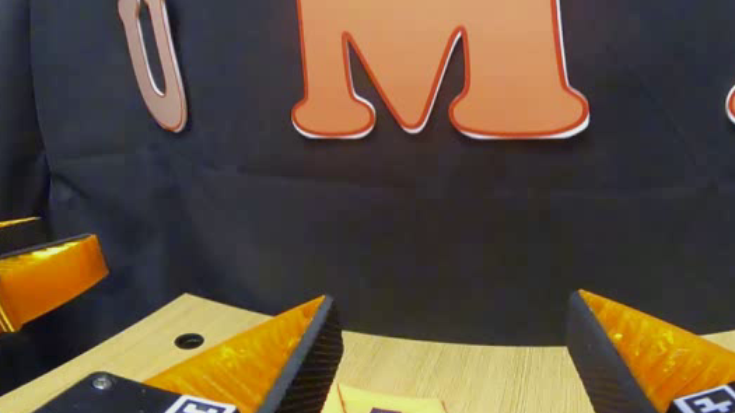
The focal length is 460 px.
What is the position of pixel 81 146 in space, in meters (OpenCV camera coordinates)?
(-0.595, -0.100, 0.795)

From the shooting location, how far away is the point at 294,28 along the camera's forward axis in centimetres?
49.4

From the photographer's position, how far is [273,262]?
0.711 metres

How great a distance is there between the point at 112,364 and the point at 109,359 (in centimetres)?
1.8

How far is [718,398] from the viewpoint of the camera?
65mm

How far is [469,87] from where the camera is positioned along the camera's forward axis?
451 millimetres

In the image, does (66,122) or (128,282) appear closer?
(66,122)

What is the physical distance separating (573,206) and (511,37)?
0.754 ft

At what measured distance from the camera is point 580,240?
50.2 centimetres

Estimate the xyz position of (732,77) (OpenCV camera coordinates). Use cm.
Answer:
(37.8, -13.2, 33.9)

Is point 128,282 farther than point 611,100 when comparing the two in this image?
Yes

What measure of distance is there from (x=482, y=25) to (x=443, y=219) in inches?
10.42

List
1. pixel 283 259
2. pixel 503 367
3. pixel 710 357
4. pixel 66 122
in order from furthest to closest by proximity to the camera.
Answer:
pixel 66 122
pixel 283 259
pixel 503 367
pixel 710 357

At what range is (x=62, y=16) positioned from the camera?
0.690m

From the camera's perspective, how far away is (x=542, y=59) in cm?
40.7

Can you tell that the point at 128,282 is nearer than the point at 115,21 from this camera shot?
No

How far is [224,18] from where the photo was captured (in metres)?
0.532

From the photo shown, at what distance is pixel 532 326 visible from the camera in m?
0.600

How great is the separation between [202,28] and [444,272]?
19.70 inches

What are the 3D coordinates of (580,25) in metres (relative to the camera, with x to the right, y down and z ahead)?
(0.210, -0.197, 0.376)

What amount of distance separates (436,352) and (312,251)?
249 millimetres

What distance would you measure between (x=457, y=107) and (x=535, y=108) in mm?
85

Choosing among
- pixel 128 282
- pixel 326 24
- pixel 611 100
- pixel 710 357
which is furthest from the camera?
pixel 128 282
